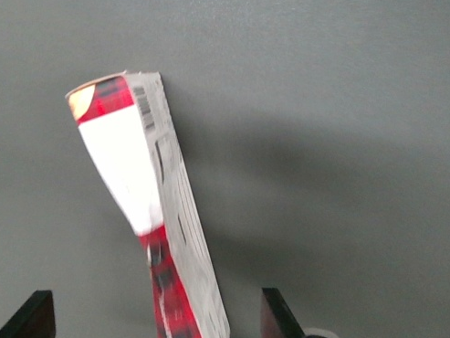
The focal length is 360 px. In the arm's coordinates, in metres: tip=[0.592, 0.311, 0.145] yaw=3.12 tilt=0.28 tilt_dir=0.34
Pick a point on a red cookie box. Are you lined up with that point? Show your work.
Red cookie box: at (183, 227)
Spot straight below the gripper: (210, 195)
Gap right in the picture ≈ -0.014 m
Gap up in the picture ≈ -0.017 m
Picture right, in the arm's axes = (cos(yaw), sin(yaw)) = (cos(3.12), sin(3.12)) = (-1.000, 0.022)
Picture up, in the arm's axes = (-sin(yaw), cos(yaw)) = (-0.022, -1.000)
Move = gap right * picture right + gap up * picture up = -0.014 * (-1.000, 0.022) + (-0.017) * (-0.022, -1.000) = (0.014, 0.017) m
Goal = tip + move = (0.592, 0.311) + (0.014, 0.017) = (0.606, 0.328) m
Distance to move = sqrt(0.014^2 + 0.017^2) = 0.022 m
Lined up (within 0.02 m)? 0.022 >= 0.02, so no
